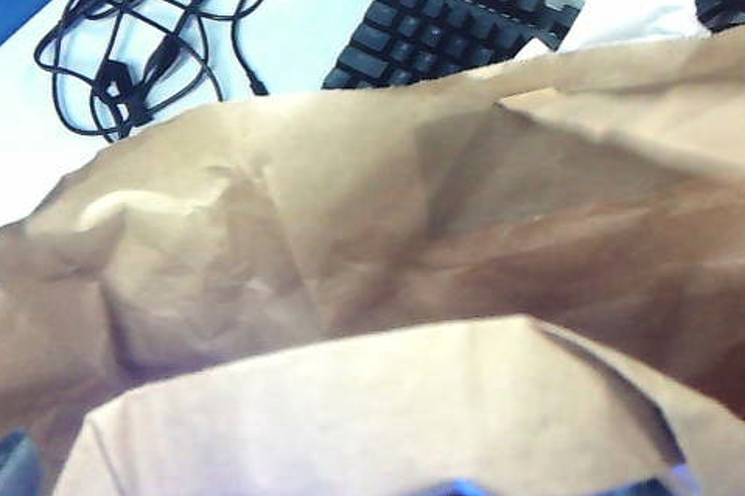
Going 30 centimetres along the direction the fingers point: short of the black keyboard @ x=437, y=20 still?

Yes

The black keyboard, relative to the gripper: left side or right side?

Right

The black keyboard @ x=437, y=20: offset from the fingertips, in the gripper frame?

Right 4.4 centimetres; down 9.5 centimetres; forward 42.0 centimetres

